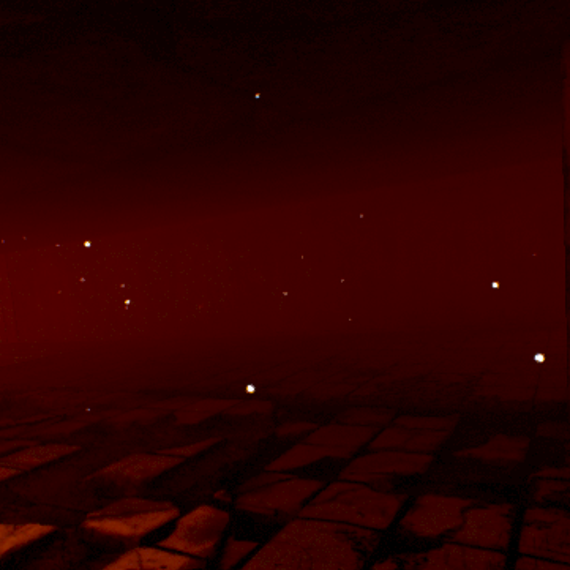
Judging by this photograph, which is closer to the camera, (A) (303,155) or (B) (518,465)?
(B) (518,465)

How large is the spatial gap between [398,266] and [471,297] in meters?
1.42

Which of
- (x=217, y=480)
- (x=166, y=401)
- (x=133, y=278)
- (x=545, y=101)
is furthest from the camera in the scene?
(x=133, y=278)

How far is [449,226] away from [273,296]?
381cm

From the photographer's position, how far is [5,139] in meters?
4.98

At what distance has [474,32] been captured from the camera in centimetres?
338

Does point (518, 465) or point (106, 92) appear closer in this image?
point (518, 465)

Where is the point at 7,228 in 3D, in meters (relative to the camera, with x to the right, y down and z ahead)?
(-5.34, -1.03, 9.98)

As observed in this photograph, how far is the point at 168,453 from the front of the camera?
150 inches

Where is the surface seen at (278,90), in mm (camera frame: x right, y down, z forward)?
(-45, -1454, 4073)

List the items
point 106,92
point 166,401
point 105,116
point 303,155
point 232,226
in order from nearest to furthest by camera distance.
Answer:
point 106,92
point 105,116
point 166,401
point 303,155
point 232,226

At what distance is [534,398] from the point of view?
13.7 ft

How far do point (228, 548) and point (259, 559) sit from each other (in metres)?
0.22

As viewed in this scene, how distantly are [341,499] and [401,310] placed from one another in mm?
6969

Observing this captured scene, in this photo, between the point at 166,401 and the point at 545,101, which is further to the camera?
the point at 166,401

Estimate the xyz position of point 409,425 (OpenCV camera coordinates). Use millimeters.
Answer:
(1042, 1185, 4089)

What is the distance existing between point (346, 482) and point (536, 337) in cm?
544

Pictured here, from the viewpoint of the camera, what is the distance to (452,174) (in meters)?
8.71

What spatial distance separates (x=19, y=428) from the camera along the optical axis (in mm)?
5037

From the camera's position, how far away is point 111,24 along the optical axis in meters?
3.07

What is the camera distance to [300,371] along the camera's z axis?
6.40 metres

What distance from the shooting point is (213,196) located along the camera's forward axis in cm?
866

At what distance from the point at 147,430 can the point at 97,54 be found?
3139mm
